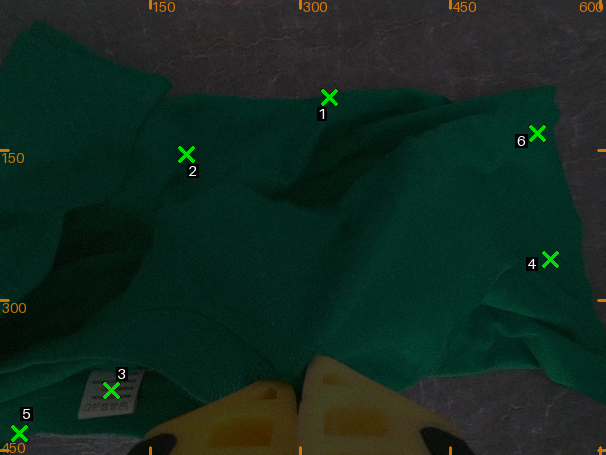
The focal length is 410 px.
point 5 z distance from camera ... 19.0 cm
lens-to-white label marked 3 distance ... 18.3 cm
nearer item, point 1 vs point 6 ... point 1
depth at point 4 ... 33.9 cm
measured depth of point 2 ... 23.2 cm
